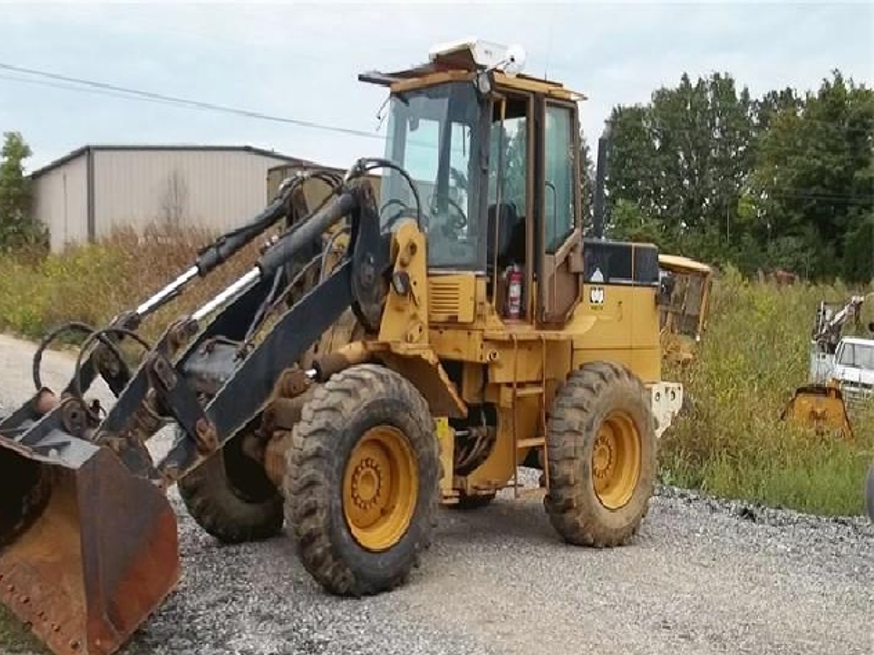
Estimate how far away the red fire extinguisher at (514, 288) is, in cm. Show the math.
Opposite edges: (514, 264), (514, 319)
Actual size: about 34.4 cm
Size in the image = 319 - 264 = 55 px
Focal length: about 1160 px
Depth = focal length * actual size / size in the image = 1160 * 34.4 / 55 = 725.5 cm
